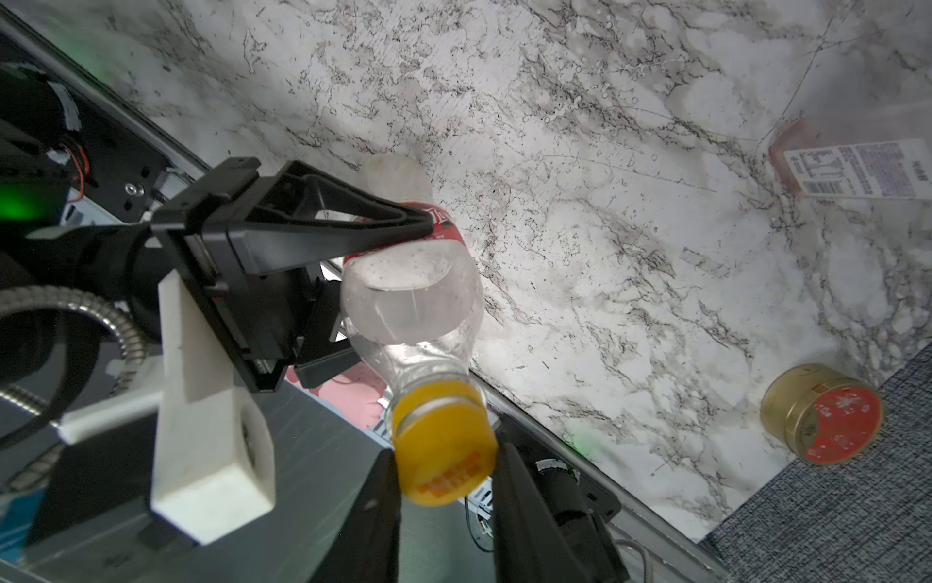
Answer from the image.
**How wide is the orange-yellow cap, so I know how far to open the claw?
[1] 0.6 cm
[2] 1.2 cm
[3] 5.4 cm
[4] 2.6 cm**
[4] 2.6 cm

**quick check: the red label @ x=444, y=229 or the orange-yellow cap closer to cam?
[1] the orange-yellow cap
[2] the red label**
[1] the orange-yellow cap

